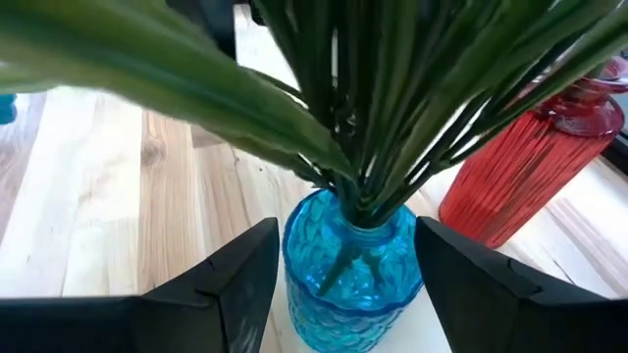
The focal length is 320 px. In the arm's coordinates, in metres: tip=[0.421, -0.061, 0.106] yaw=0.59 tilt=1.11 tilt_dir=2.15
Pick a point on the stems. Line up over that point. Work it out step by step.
Stems: pixel (388, 118)
Going straight down, the gripper lands at: (349, 233)
Error right in the image ≈ 0.004 m
Error up in the image ≈ -0.001 m
Image right, in the arm's axes = (cos(yaw), sin(yaw)) = (cos(0.59), sin(0.59)) = (0.831, 0.556)
Image up, in the arm's axes = (-sin(yaw), cos(yaw)) = (-0.556, 0.831)
Move = error right · image right + error up · image up = 0.004 · (0.831, 0.556) + (-0.001) · (-0.556, 0.831) = (0.004, 0.001) m
New position = tip + move = (0.421, -0.061) + (0.004, 0.001) = (0.425, -0.060) m
Length of the move = √(0.004² + 0.001²) = 0.004 m
Already lined up (within 0.02 m)? 0.004 < 0.02, so yes
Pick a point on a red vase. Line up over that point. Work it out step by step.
Red vase: pixel (520, 167)
Going straight down, the gripper lands at: (349, 233)
Error right in the image ≈ 0.099 m
Error up in the image ≈ 0.059 m
Image right, in the arm's axes = (cos(yaw), sin(yaw)) = (cos(0.59), sin(0.59)) = (0.831, 0.556)
Image up, in the arm's axes = (-sin(yaw), cos(yaw)) = (-0.556, 0.831)
Move = error right · image right + error up · image up = 0.099 · (0.831, 0.556) + 0.059 · (-0.556, 0.831) = (0.049, 0.104) m
New position = tip + move = (0.421, -0.061) + (0.049, 0.104) = (0.470, 0.043) m
Length of the move = √(0.049² + 0.104²) = 0.115 m
Already lined up (within 0.02 m)? 0.115 ≥ 0.02, so no
